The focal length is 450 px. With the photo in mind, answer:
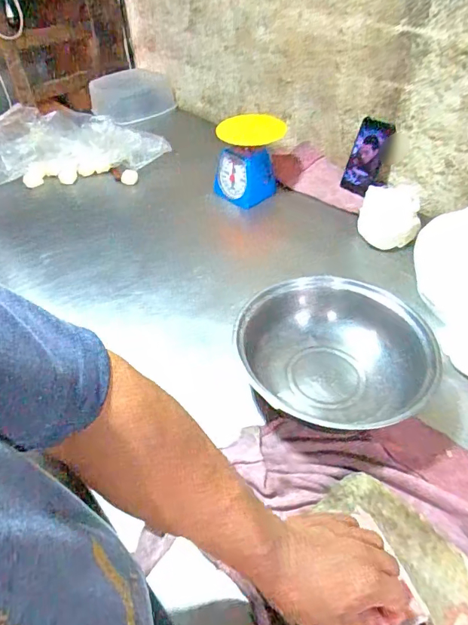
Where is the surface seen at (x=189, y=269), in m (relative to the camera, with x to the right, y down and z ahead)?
(-0.095, -0.092, 0.925)

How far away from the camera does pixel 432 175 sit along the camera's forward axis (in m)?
0.964

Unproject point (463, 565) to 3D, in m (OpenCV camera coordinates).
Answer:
(0.238, 0.262, 0.507)

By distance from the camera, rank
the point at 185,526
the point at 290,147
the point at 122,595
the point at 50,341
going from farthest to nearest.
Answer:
the point at 290,147, the point at 185,526, the point at 122,595, the point at 50,341

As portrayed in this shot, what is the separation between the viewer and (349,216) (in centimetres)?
103.0

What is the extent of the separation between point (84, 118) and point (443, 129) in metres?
0.883

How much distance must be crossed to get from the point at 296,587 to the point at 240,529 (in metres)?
0.072

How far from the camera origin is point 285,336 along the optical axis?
29.42 inches

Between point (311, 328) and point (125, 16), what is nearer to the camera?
point (311, 328)

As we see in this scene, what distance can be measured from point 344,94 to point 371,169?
0.605 feet

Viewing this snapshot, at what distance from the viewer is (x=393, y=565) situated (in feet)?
1.424

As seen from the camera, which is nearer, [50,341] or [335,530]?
[50,341]

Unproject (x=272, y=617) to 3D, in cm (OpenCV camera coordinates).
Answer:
(3.8, 31.3, 49.1)

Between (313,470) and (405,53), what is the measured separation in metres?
0.781

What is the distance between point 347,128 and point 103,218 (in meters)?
0.632

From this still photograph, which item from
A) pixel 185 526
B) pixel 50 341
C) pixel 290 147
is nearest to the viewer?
pixel 50 341

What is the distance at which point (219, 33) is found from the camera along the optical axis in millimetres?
1223

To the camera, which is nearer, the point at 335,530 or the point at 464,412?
the point at 335,530

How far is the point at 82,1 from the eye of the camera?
1.402 metres

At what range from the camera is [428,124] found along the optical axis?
2.996 ft

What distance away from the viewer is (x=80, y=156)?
118.1 cm

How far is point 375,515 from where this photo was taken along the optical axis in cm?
55.0

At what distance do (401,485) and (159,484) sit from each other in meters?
0.361
